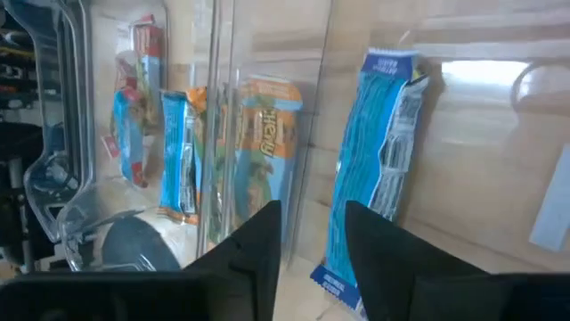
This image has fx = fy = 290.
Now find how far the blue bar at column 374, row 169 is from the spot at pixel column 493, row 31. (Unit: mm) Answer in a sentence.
The 3D distance between the spot at pixel column 493, row 31 and the blue bar at column 374, row 169 comes to 78 millimetres.
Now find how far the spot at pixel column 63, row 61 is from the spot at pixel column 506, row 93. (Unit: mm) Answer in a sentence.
The 3D distance between the spot at pixel column 506, row 93 and the spot at pixel column 63, row 61 comes to 638 millimetres.
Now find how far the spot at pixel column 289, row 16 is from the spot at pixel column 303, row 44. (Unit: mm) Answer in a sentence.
The 3D distance between the spot at pixel column 303, row 44 and the spot at pixel column 289, row 16 comes to 23 millimetres.
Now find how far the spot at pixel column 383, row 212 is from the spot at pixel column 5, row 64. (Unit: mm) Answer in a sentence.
The 3D distance between the spot at pixel column 5, row 64 and the spot at pixel column 383, row 212 comes to 2696 millimetres.
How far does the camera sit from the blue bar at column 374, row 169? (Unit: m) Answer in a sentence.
Seen from the camera, the blue bar at column 374, row 169 lies at a depth of 0.139 metres.
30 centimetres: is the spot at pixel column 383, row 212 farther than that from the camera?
no
